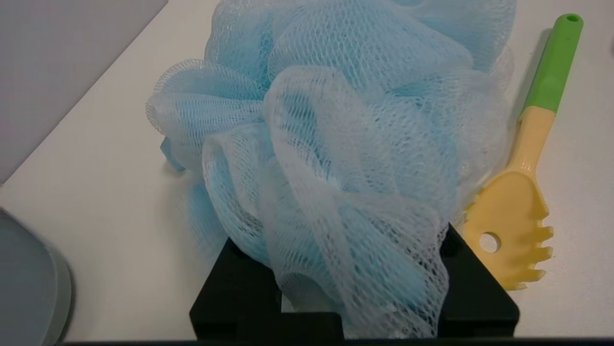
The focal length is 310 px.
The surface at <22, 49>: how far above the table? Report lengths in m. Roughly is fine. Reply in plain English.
Its height is 0.05 m.
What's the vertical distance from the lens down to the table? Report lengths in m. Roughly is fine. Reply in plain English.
The camera is at 0.17 m.
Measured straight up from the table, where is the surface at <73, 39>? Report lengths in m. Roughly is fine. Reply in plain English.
It's 0.04 m up.
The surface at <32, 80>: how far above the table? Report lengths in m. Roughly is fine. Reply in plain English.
It's 0.04 m up.
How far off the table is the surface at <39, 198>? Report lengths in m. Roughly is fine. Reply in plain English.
It's 0.00 m up.
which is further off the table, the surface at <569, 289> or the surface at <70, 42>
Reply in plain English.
It's the surface at <70, 42>.
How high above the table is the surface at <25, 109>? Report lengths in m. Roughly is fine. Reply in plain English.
It's 0.03 m up.
